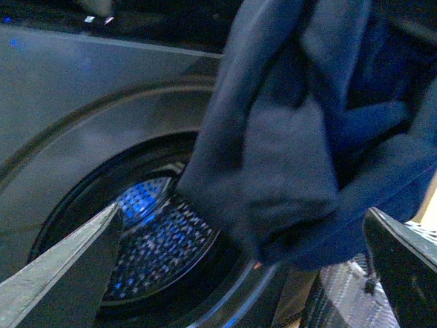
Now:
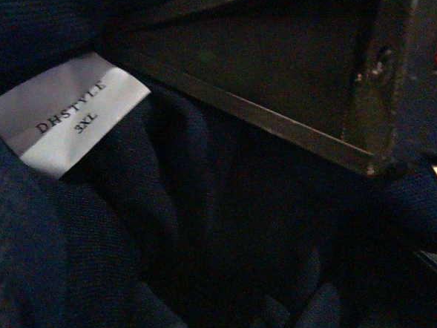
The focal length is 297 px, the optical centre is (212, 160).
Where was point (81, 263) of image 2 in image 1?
on the gripper
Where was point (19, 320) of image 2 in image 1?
on the gripper
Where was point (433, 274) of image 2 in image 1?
on the gripper
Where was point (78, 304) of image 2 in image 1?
on the gripper
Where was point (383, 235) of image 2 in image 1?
on the gripper
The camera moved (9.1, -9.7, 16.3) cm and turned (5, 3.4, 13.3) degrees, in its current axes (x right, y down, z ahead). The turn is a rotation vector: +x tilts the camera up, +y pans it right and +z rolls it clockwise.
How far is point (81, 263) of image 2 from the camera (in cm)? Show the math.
In image 1: it moves with the camera, so can't triangulate
Estimated depth ≈ 7.1 cm
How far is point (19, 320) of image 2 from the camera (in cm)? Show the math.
In image 1: it moves with the camera, so can't triangulate
Estimated depth ≈ 5.3 cm
